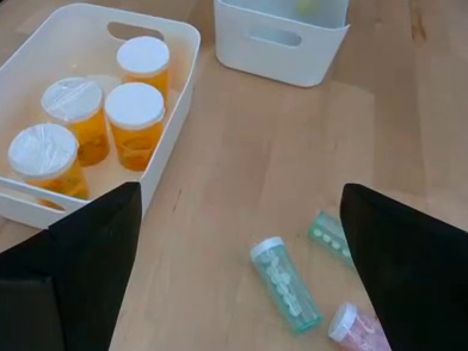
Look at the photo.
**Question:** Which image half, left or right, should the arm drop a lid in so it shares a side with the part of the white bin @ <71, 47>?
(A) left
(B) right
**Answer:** (A)

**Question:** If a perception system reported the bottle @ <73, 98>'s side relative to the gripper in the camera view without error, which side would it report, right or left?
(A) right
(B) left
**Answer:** (B)

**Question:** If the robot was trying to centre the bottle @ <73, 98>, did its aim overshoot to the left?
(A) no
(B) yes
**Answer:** (A)

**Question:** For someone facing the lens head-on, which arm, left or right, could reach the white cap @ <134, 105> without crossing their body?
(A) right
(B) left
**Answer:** (A)

